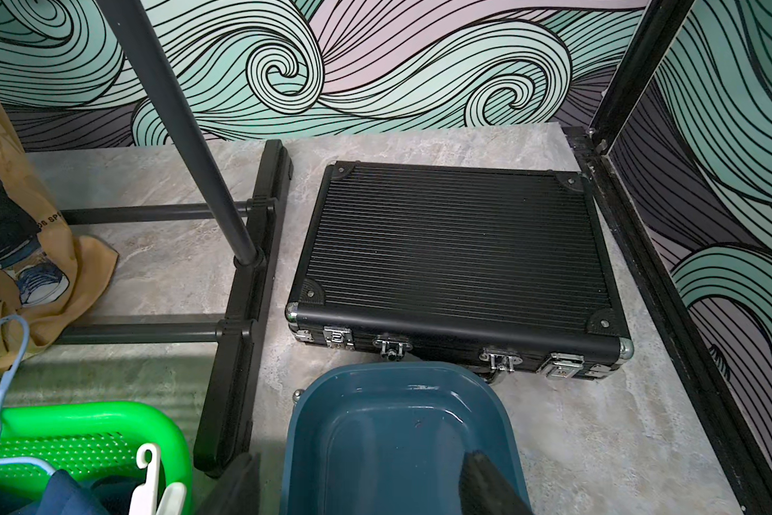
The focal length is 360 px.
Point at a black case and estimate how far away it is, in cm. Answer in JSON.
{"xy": [457, 259], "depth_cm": 34.6}
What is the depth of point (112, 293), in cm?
43.4
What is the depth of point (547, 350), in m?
0.298
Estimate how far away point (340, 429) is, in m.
0.320
